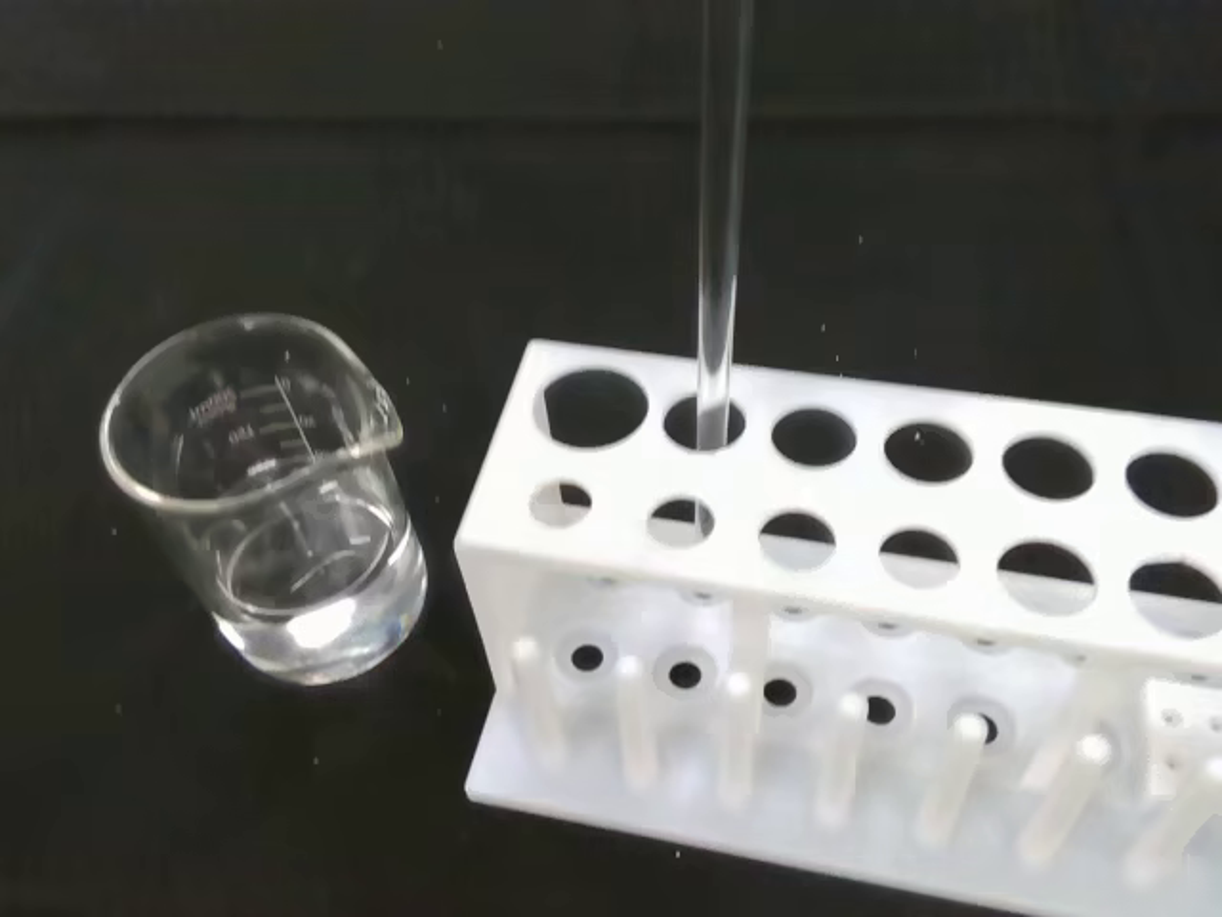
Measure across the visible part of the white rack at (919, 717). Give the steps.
Actual size ~ 13.0 cm
Edge pixels: (820, 871), (880, 385)
Size in the image = sqrt((880 - 820)**2 + (871 - 385)**2) = 490 px
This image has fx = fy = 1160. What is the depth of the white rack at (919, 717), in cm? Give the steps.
Distance = focal length * actual size / size in the image = 1160 * 13.0 / 490 = 30.8 cm
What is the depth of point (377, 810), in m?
0.34
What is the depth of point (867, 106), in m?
0.52
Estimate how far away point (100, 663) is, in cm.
37.0
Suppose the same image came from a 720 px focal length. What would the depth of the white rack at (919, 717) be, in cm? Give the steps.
Distance = focal length * actual size / size in the image = 720 * 13.0 / 490 = 19.1 cm
